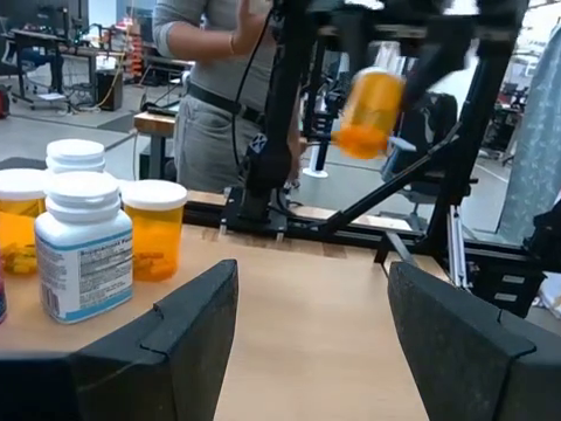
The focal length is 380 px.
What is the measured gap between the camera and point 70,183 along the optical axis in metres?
0.220

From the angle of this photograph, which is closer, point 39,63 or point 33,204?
point 33,204

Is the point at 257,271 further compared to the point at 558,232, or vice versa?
the point at 558,232

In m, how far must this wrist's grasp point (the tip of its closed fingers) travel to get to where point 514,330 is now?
0.053

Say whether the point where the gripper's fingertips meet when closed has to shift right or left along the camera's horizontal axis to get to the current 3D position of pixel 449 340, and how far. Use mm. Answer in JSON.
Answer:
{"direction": "right", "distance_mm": 22}

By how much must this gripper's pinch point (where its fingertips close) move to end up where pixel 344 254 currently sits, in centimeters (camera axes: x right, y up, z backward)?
(10.5, -6.0, -58.2)

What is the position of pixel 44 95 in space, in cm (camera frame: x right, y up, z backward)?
(-287.1, 140.4, -462.7)

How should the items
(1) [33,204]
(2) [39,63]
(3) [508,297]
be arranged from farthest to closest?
(2) [39,63] → (3) [508,297] → (1) [33,204]

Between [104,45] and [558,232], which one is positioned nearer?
[558,232]

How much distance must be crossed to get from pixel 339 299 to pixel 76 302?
18.5cm

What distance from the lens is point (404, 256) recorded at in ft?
1.046

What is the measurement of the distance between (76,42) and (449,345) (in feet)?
18.552

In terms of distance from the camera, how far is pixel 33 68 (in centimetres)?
457.0

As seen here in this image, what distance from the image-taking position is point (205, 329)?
0.074m

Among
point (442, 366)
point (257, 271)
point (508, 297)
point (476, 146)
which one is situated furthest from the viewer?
point (508, 297)

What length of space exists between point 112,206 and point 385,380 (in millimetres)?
193

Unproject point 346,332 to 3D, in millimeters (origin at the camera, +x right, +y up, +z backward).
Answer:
(46, -86, -264)

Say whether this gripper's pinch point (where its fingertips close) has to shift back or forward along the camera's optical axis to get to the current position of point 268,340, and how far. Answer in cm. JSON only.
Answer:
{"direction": "forward", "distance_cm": 13.5}

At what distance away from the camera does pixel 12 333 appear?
21.9cm

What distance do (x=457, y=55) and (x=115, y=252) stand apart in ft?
1.078

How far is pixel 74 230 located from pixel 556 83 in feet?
9.816

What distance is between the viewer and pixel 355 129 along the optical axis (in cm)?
31.3

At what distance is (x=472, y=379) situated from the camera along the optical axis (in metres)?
0.067

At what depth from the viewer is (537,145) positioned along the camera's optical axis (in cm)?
246.0

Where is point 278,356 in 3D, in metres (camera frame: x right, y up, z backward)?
(-0.001, -0.090, -0.232)

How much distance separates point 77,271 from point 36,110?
5.377m

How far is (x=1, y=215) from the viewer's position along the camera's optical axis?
0.818 feet
